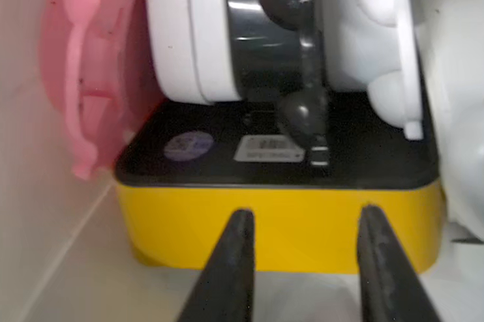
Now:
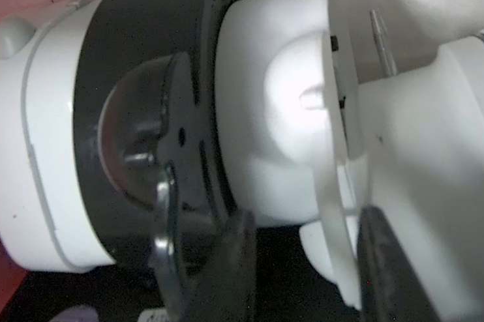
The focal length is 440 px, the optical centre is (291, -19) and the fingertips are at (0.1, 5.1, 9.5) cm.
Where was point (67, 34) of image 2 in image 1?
out of view
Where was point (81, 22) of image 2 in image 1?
out of view
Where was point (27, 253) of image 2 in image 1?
[172, 78]
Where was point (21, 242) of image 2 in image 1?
[170, 68]
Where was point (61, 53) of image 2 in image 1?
out of view
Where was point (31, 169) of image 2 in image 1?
[187, 13]
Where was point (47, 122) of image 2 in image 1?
out of view
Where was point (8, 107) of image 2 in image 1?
out of view
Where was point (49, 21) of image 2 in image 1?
out of view
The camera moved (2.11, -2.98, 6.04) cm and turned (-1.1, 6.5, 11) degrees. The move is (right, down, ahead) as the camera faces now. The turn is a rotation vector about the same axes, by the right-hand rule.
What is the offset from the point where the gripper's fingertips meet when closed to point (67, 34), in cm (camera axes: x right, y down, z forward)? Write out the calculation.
In image 1: out of view, so can't triangulate
Estimated depth ≈ 14.6 cm
Right of the camera = (x - centre x) × depth / focal length = (67 - 291) × 14.6 / 440 = -7.4 cm
Down from the camera = (y - centre y) × depth / focal length = (34 - (-19)) × 14.6 / 440 = 1.8 cm
Offset = (right, down, depth) - fingertips = (-7.4, 1.8, 14.6) - (0.1, 5.1, 9.5) = (-7.5, -3.3, 5.1) cm
Between the fingers? no
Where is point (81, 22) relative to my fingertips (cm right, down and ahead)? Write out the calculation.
In image 1: out of view, so can't triangulate
Estimated depth ≈ 14.7 cm
Right of the camera = (x - centre x) × depth / focal length = (81 - 291) × 14.7 / 440 = -7.0 cm
Down from the camera = (y - centre y) × depth / focal length = (22 - (-19)) × 14.7 / 440 = 1.4 cm
Offset = (right, down, depth) - fingertips = (-7.0, 1.4, 14.7) - (0.1, 5.1, 9.5) = (-7.1, -3.7, 5.2) cm
Between the fingers? no
